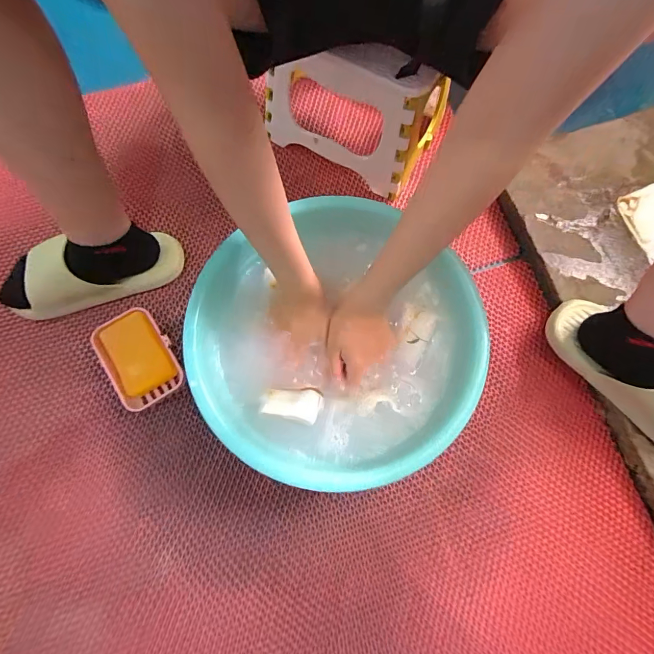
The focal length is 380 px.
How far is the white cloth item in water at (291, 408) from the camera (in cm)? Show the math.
Endpoints: (263, 396), (321, 409)
True span: about 6.8 cm
Apparent span = sqrt((321 - 263)^2 + (409 - 396)^2) = 59 px
Distance = focal length * true span / apparent span = 380 * 6.8 / 59 = 43.8 cm
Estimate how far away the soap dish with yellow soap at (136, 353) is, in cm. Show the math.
Endpoints: (115, 317), (159, 401)
True span: about 13.0 cm
Apparent span = sqrt((159 - 115)^2 + (401 - 317)^2) = 95 px
Distance = focal length * true span / apparent span = 380 * 13.0 / 95 = 52.0 cm
